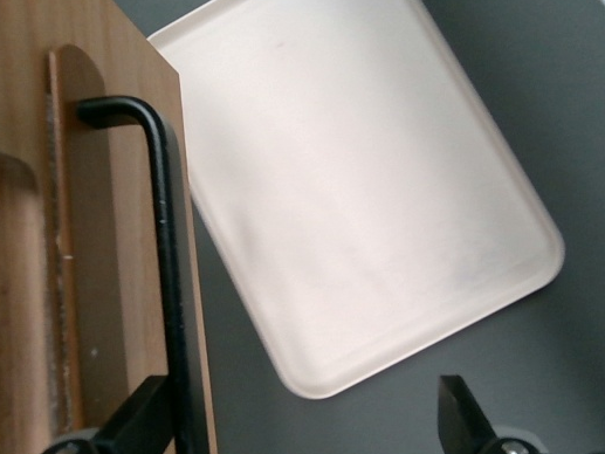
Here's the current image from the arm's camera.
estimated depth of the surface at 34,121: 0.15 m
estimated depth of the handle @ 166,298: 0.15 m
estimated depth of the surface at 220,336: 0.41 m
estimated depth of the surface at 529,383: 0.37 m
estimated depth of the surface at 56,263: 0.15 m
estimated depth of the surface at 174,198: 0.15 m
